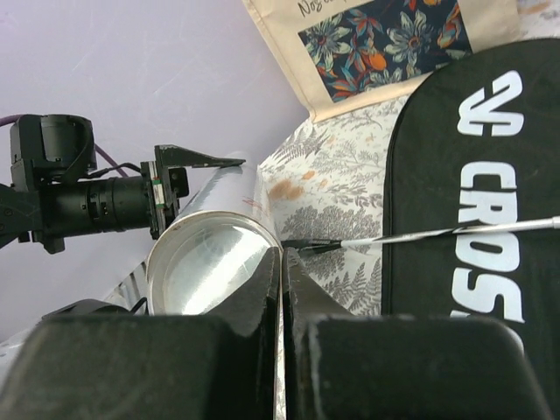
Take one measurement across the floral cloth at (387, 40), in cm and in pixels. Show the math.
True span ≈ 22.2 cm
Opposite edges: (315, 64), (460, 16)
Apparent span = √((460 - 315)² + (64 - 16)²) = 153 px
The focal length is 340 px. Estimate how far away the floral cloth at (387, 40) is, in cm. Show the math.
Distance = focal length × true span / apparent span = 340 × 22.2 / 153 = 49.3 cm
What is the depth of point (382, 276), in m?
0.34
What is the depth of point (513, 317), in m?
0.25
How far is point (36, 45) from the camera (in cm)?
48.9
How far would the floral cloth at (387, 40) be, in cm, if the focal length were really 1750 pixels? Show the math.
Distance = focal length × true span / apparent span = 1750 × 22.2 / 153 = 253.9 cm
